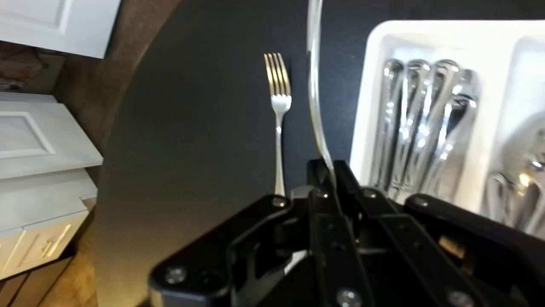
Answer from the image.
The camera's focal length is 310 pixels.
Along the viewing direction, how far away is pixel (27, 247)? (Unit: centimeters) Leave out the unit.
150.1
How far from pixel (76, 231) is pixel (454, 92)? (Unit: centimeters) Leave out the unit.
210.4
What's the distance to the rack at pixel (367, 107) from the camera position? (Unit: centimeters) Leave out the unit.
26.9
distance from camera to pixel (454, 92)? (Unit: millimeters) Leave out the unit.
268
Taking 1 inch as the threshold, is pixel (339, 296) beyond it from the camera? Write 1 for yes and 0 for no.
1
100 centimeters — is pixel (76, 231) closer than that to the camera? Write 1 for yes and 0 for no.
0
